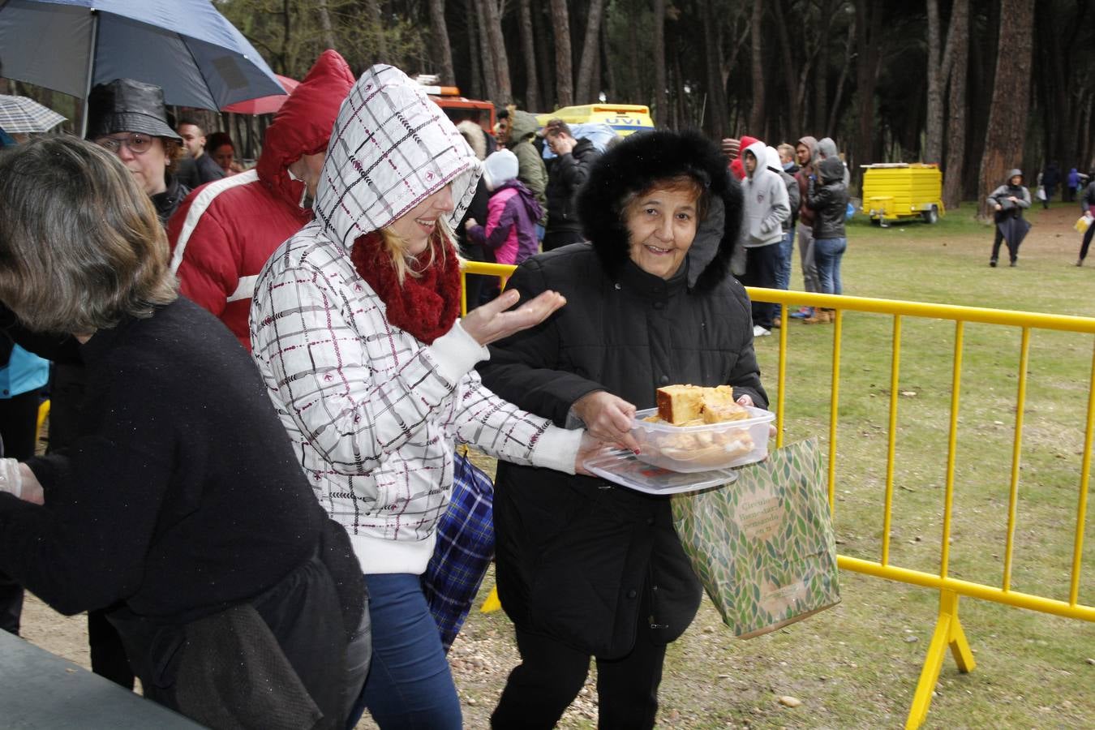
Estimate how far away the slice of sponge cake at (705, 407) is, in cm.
241.2
